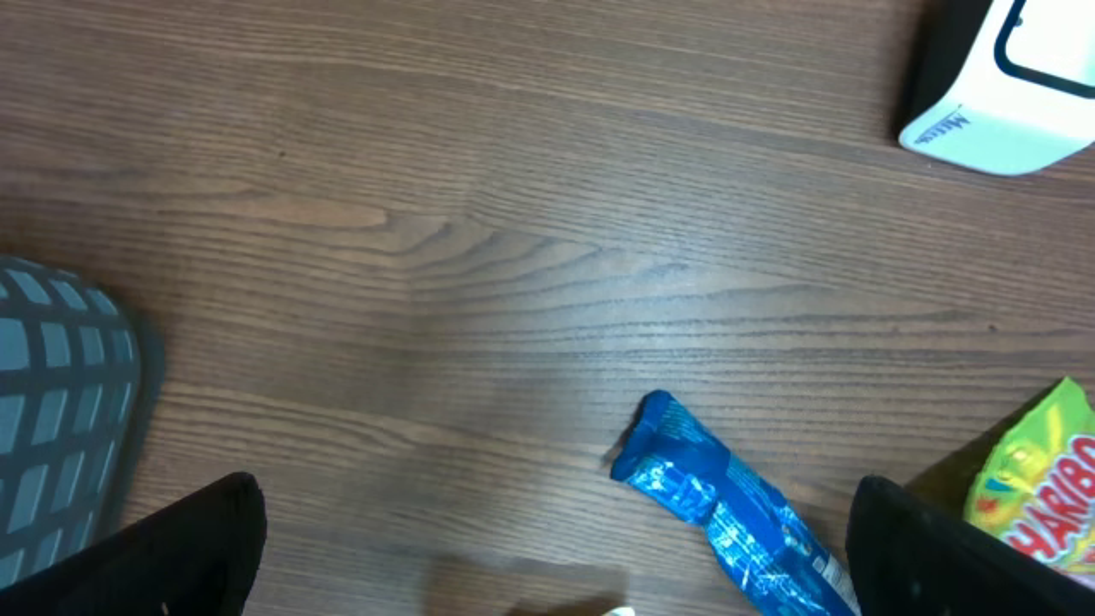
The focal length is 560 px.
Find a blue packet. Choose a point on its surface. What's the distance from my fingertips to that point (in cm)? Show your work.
Where the fingertips would meet: pixel (543, 507), depth ≈ 9.5 cm
Blue packet: pixel (674, 462), depth ≈ 30.7 cm
Ahead = object depth - fingertip depth = 30.7 - 9.5 = 21.2 cm
Right of the fingertips ≈ 7.1 cm
Down from the fingertips ≈ 5.1 cm
Straight-line distance = √(ahead² + right² + down²) = √(21.2² + 7.1² + 5.1²) = 22.9 cm
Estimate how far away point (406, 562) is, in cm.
32.9
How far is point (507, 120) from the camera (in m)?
0.346
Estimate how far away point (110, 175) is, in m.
0.334
